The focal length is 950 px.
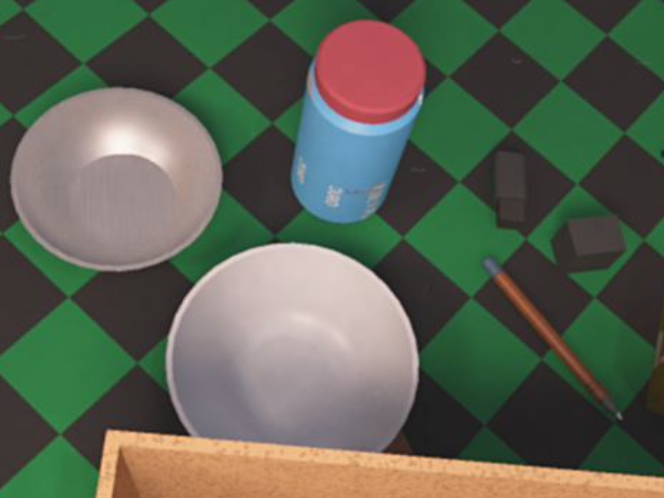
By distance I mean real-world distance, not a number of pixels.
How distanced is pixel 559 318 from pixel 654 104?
19.0 cm

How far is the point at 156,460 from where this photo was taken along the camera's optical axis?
0.403 meters

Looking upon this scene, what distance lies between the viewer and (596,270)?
0.628 meters

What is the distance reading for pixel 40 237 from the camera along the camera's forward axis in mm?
554

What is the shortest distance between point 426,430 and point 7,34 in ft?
1.247

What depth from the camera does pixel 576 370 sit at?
590 mm

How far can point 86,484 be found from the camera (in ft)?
1.756

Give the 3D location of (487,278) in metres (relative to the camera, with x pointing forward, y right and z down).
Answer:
(0.617, 0.101, 0.020)

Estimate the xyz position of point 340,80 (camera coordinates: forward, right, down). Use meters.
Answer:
(0.500, 0.005, -0.088)

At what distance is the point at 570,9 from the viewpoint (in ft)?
2.343

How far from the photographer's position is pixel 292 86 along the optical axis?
2.155ft

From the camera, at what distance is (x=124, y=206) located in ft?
1.974

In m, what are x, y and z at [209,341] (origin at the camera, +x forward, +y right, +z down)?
(0.559, -0.072, 0.055)

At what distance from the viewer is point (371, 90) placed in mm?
500
